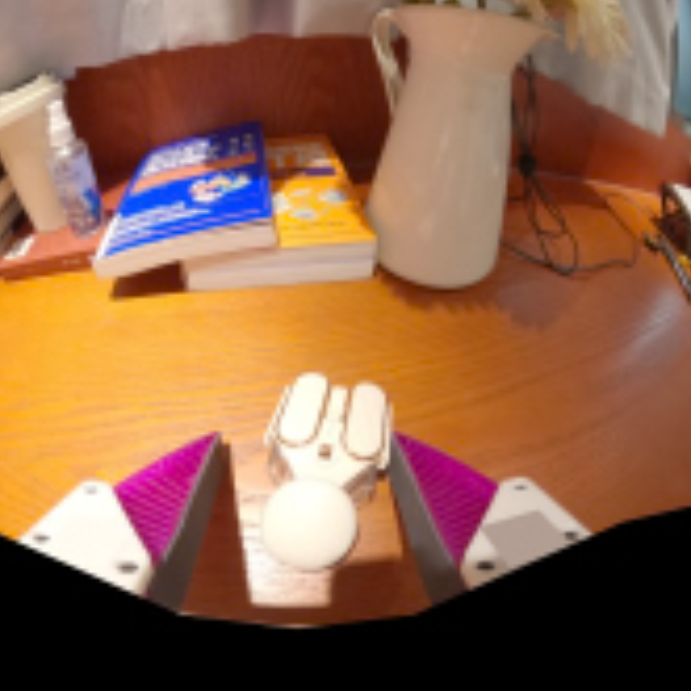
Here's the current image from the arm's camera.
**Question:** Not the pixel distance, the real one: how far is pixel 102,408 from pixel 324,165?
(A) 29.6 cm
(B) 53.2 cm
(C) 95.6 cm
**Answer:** (A) 29.6 cm

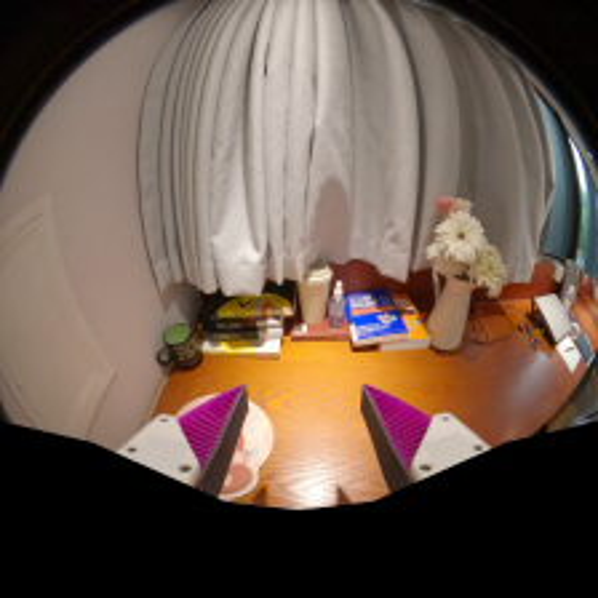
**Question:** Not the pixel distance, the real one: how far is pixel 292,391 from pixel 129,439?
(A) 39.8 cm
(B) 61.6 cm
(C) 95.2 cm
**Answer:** (A) 39.8 cm

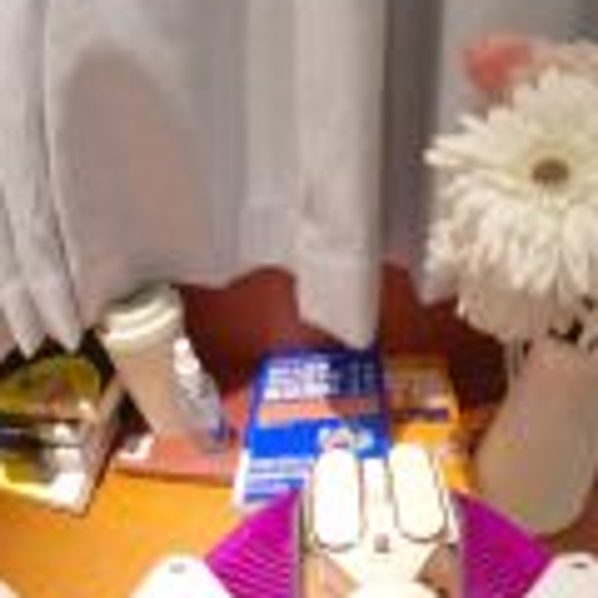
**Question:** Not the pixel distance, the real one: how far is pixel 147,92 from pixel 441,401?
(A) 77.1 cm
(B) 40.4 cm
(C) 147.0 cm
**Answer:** (B) 40.4 cm

